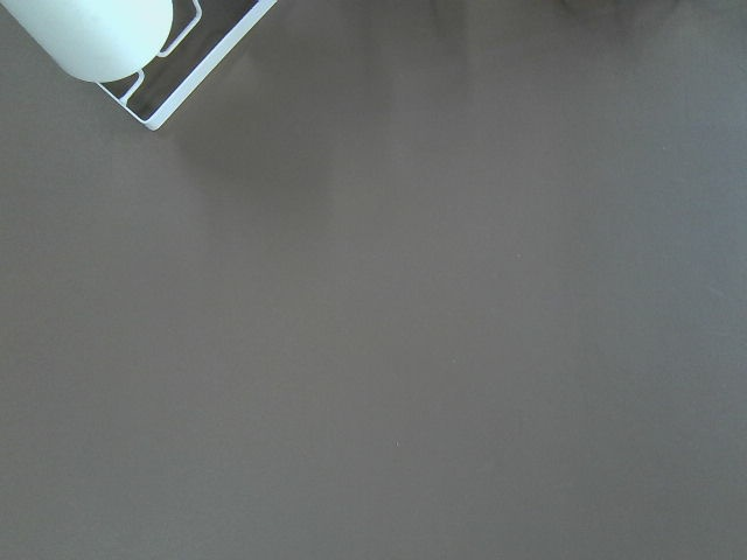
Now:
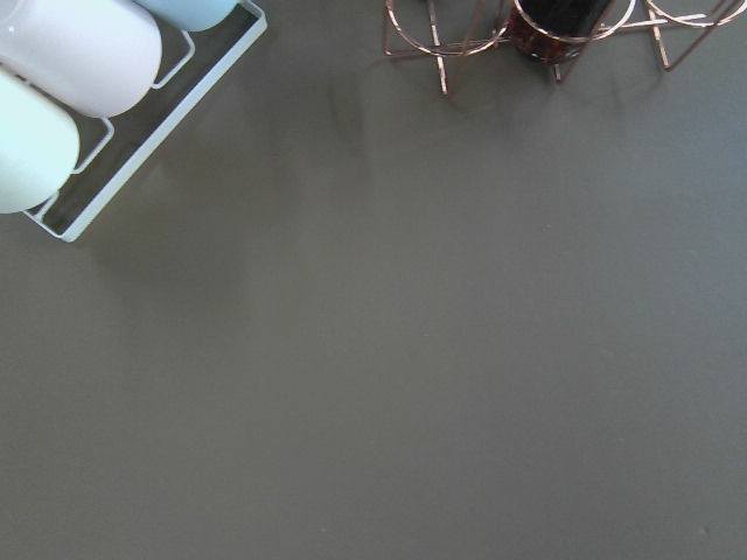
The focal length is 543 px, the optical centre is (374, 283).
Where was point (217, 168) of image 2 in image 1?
[306, 62]
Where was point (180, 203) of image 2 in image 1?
[265, 97]
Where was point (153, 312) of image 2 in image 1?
[233, 208]
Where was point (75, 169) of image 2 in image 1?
[161, 52]
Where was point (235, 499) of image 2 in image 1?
[305, 402]
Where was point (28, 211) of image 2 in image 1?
[113, 93]
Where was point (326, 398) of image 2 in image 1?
[404, 310]
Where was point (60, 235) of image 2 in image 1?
[144, 120]
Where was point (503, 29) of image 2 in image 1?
out of view
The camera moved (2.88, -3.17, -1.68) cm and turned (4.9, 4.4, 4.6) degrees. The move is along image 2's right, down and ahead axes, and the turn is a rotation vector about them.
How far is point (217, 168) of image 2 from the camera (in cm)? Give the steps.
Match in image 1: (306, 62)
Lens distortion: small
With the camera's turn undone = (306, 62) rotated by (-4.9, -4.4, -4.6) degrees = (250, 119)
Disparity in y = 119 − 168 = -49 px
Pixels from centre = 119 − 283 = -164 px
Depth = (focal length × move down − pixels from centre × move ahead) ÷ disparity = (543 × (-3.17) − (-164) × (-1.68)) ÷ (-49) = (-1721.31 − 275.52) ÷ (-49) = -1996.83 ÷ (-49) = 40.8 cm
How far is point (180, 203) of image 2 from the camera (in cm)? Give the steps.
Match in image 1: (265, 97)
Lens distortion: small
With the camera's turn undone = (265, 97) rotated by (-4.9, -4.4, -4.6) degrees = (211, 155)
Disparity in y = 155 − 203 = -48 px
Pixels from centre = 155 − 283 = -128 px
Depth = (focal length × move down − pixels from centre × move ahead) ÷ disparity = (543 × (-3.17) − (-128) × (-1.68)) ÷ (-48) = (-1721.31 − 215.04) ÷ (-48) = -1936.35 ÷ (-48) = 40.3 cm
